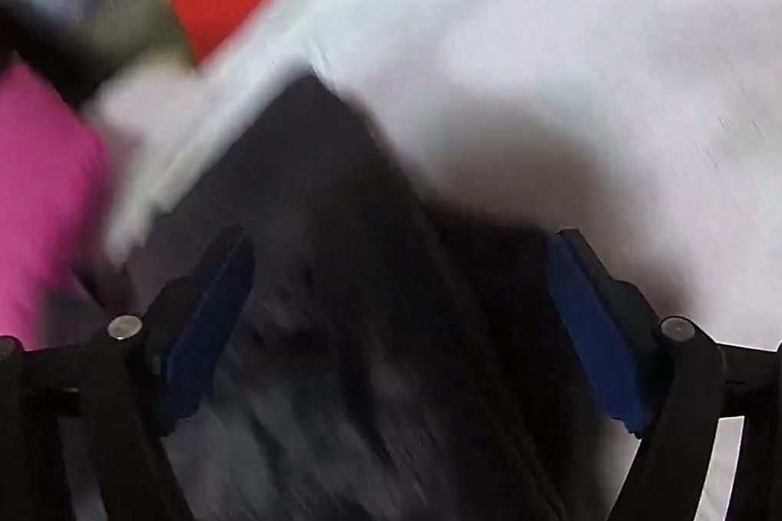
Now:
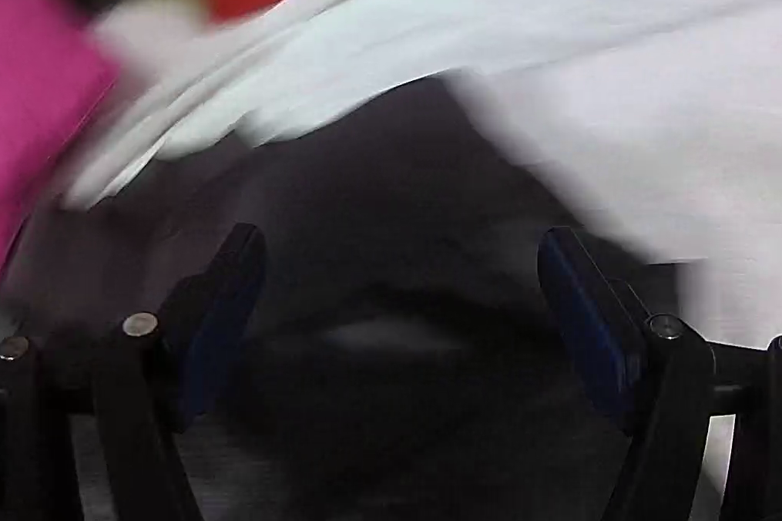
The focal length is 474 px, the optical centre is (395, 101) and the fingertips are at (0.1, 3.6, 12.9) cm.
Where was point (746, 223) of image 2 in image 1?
[733, 151]
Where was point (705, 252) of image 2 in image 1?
[695, 193]
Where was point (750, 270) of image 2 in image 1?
[746, 215]
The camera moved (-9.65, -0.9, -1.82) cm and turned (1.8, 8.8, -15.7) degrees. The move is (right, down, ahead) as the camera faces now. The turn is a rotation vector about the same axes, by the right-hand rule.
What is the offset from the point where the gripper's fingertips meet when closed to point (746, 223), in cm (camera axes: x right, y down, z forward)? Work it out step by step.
Same point in image 1: (733, 151)
Lens distortion: too large to triangulate
Estimated depth ~ 19.3 cm
Right of the camera ~ 18.4 cm
Down from the camera ~ 6.4 cm
Offset = (right, down, depth) - fingertips = (18.4, 6.4, 19.3) - (0.1, 3.6, 12.9) = (18.3, 2.8, 6.4) cm
Between the fingers? no
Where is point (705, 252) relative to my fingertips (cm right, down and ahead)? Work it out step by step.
Same point in image 1: (695, 193)
Lens distortion: too large to triangulate
Estimated depth ~ 19.3 cm
Right of the camera ~ 15.6 cm
Down from the camera ~ 7.6 cm
Offset = (right, down, depth) - fingertips = (15.6, 7.6, 19.3) - (0.1, 3.6, 12.9) = (15.5, 4.0, 6.4) cm
Between the fingers? no
